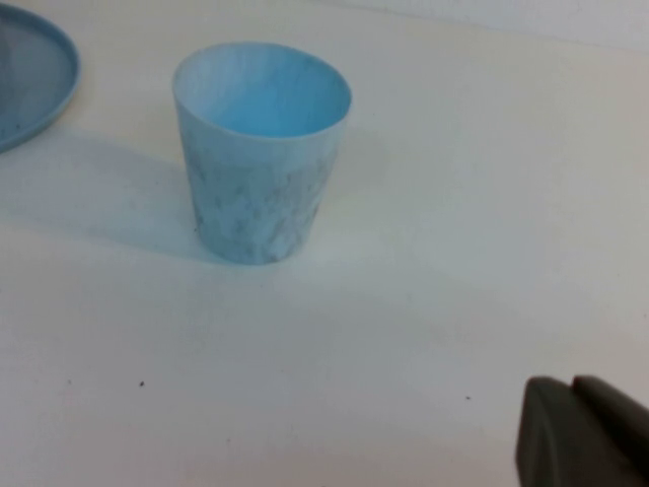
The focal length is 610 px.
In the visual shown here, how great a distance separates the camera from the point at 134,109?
36.3 centimetres

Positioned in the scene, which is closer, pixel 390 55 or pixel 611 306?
pixel 611 306

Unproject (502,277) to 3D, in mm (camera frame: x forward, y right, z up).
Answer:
(319, 93, -11)

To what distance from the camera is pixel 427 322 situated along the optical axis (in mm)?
292

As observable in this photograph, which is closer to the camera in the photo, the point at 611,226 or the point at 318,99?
the point at 318,99

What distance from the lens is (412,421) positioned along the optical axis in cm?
25.7

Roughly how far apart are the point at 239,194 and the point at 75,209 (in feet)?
0.327

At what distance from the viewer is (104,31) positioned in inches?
16.15

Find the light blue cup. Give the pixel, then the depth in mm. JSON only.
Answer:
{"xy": [261, 149], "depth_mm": 236}

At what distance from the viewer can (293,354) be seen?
0.883 ft

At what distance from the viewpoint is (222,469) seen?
23.2 cm

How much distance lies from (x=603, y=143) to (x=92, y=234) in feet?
1.069

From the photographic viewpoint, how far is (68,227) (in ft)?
0.975

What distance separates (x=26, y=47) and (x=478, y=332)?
0.317 meters

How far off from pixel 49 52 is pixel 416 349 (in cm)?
28.9

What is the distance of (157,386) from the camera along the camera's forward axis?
0.821ft

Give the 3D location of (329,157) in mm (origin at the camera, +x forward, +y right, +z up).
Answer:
(261, 3, 42)

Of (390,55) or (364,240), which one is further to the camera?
(390,55)
